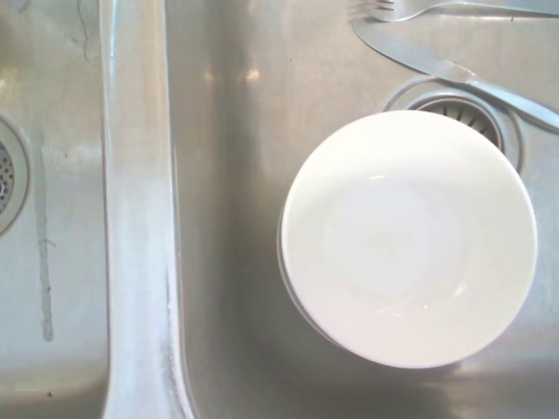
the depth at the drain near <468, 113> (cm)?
44.4 cm.
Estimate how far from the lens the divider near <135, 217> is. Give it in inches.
9.1 in.
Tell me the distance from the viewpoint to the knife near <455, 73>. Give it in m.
0.445 m.
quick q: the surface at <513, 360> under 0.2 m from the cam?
No.
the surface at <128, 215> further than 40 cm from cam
No.
